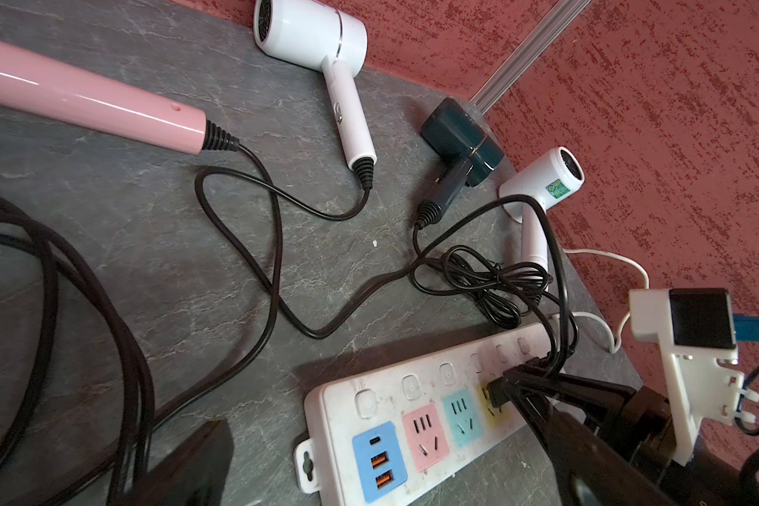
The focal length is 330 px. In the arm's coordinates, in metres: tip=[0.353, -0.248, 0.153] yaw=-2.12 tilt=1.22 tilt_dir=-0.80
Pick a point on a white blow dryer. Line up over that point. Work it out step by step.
White blow dryer: pixel (304, 31)
Spot straight below the gripper: (250, 475)
Offset right in the image ≈ -0.057 m, ignoring height (the point only appears right of the landing spot because of the viewpoint)
Offset up in the image ≈ 0.369 m
Image right, in the arm's axes = (cos(yaw), sin(yaw)) = (cos(-2.12), sin(-2.12)) = (-0.522, -0.853)
Image up, in the arm's axes = (-sin(yaw), cos(yaw)) = (0.853, -0.522)
Move = offset right × image right + offset up × image up = -0.057 × (-0.522, -0.853) + 0.369 × (0.853, -0.522) = (0.345, -0.144) m
Goal = tip + move = (0.353, -0.248) + (0.345, -0.144) = (0.698, -0.392) m
Length of the move = √(0.345² + (-0.144)²) = 0.374 m
Lined up before moving (within 0.02 m)? 0.374 ≥ 0.02, so no
